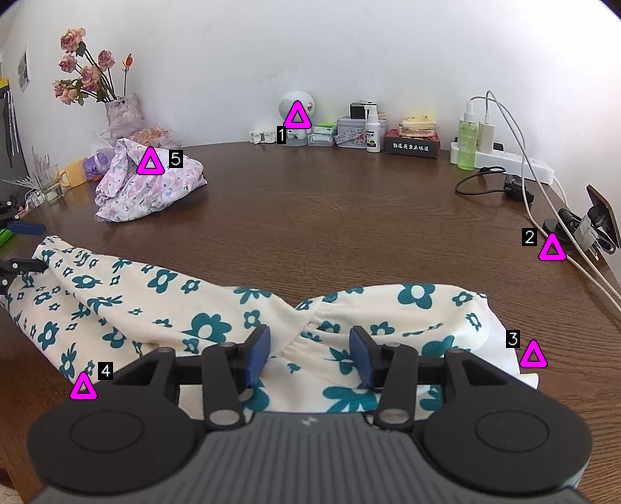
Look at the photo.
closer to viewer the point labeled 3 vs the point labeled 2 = point labeled 3
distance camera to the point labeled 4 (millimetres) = 141
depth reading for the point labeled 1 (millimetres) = 593
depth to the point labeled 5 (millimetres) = 393
